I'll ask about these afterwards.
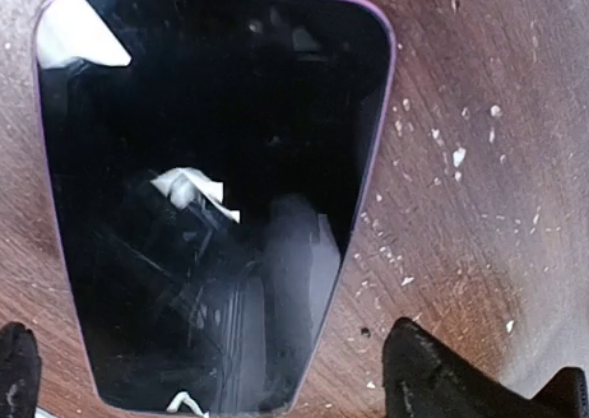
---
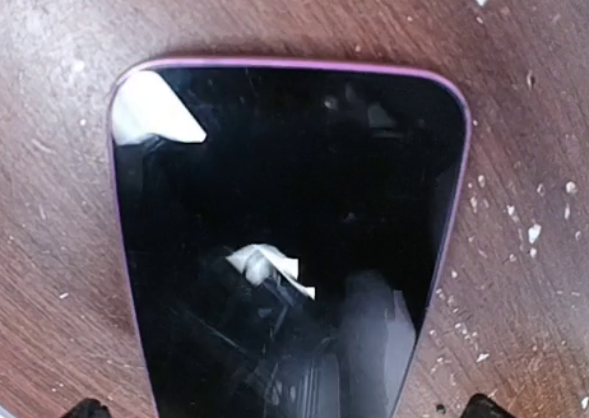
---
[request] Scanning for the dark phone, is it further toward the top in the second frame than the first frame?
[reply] no
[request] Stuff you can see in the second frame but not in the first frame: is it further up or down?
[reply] up
